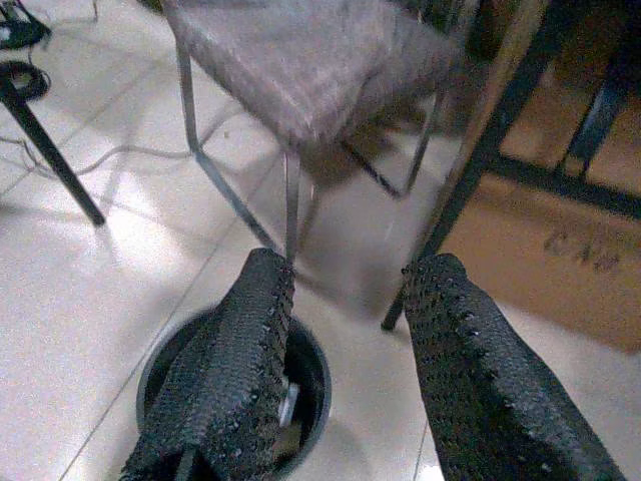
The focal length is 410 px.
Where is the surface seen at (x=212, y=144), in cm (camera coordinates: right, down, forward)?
(-27.7, -24.1, 107.0)

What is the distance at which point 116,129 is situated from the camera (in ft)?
3.538

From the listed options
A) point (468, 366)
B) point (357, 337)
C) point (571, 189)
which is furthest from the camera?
point (357, 337)

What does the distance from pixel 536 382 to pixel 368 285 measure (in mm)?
825

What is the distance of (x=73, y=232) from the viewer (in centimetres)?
89.8

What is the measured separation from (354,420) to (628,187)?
55.3 centimetres

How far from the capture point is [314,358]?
0.548 m

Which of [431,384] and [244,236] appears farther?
[244,236]

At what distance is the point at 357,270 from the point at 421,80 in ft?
1.348

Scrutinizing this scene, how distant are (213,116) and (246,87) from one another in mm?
565

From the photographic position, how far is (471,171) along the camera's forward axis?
473mm

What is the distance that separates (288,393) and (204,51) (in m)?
0.572

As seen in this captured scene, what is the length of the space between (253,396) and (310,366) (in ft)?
1.803

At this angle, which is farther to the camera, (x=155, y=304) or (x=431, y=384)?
(x=155, y=304)

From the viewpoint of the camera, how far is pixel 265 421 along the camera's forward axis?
0.065 metres

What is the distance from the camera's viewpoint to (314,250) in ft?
3.013

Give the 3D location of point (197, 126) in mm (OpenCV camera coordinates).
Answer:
(-327, -298, 1105)

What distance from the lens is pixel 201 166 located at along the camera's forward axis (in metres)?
1.024

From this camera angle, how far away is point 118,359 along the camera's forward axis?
2.486ft

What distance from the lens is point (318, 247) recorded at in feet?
3.031

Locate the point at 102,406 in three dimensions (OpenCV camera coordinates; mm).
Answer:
(-376, 296, 710)

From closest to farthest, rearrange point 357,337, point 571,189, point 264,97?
1. point 571,189
2. point 264,97
3. point 357,337

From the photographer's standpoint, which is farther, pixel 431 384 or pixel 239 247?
pixel 239 247
